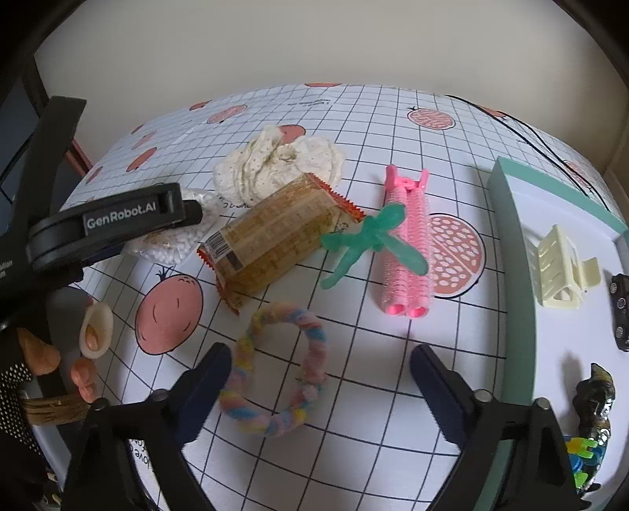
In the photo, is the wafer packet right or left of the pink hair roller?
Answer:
Left
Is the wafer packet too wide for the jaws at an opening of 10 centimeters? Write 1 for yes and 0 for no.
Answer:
0
